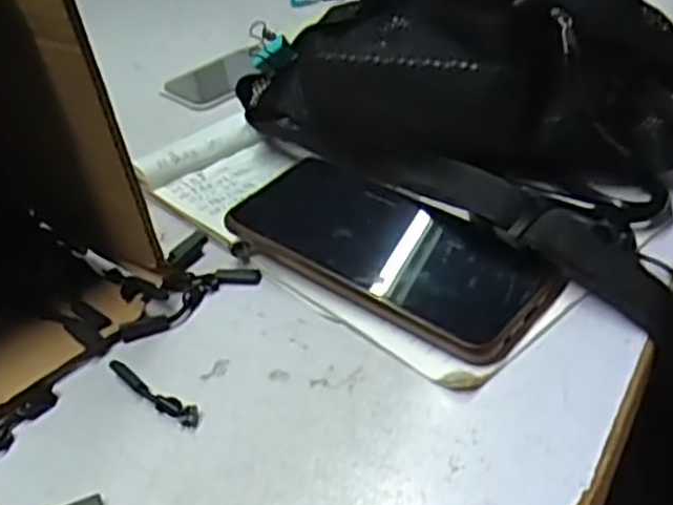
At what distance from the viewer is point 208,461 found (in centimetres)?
31.1

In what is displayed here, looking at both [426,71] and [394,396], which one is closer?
[394,396]

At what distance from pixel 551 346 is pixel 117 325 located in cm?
20.6

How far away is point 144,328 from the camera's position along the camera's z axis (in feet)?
1.232

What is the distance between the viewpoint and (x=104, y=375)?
0.356 metres

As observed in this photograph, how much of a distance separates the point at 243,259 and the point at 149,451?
128 millimetres

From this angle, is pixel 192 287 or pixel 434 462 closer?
pixel 434 462

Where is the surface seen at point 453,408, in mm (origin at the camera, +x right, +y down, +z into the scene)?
(48, 65, 318)

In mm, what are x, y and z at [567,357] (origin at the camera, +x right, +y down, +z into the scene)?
(101, 46, 336)

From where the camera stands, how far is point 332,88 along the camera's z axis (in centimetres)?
45.0

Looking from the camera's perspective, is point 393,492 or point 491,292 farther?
point 491,292

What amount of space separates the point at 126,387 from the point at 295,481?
0.097m

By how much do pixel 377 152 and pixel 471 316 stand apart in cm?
12.9

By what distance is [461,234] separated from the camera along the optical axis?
0.392m

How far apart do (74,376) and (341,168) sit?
186mm

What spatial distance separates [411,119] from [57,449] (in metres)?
0.246

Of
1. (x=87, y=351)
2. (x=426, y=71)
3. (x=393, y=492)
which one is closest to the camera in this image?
(x=393, y=492)

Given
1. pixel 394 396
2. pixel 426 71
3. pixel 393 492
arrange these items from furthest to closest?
pixel 426 71
pixel 394 396
pixel 393 492

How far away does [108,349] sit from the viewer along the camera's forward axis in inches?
14.51

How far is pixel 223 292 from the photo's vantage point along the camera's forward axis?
39.9cm

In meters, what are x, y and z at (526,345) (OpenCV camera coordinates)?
(0.085, 0.042, 0.344)

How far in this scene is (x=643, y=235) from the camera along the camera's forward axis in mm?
392

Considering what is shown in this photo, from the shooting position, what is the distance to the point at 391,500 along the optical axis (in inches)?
11.29
